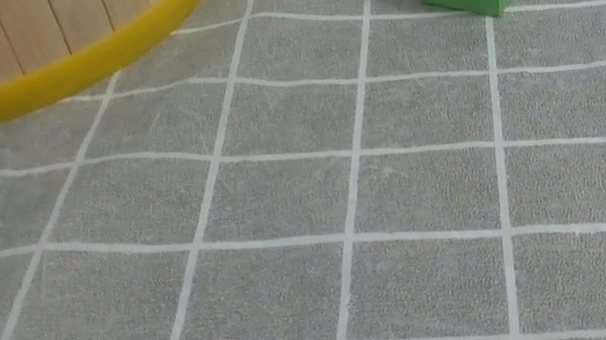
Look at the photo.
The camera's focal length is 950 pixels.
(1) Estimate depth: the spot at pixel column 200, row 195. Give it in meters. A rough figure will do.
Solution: 0.32 meters
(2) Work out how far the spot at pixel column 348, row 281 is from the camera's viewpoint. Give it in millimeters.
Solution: 286 millimeters
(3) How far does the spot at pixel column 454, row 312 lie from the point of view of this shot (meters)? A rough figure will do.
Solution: 0.27 meters
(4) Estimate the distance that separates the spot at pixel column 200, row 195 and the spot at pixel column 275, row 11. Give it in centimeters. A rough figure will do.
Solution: 11 centimeters
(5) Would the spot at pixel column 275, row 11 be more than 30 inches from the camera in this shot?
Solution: no
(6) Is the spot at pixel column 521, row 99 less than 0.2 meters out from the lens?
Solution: no
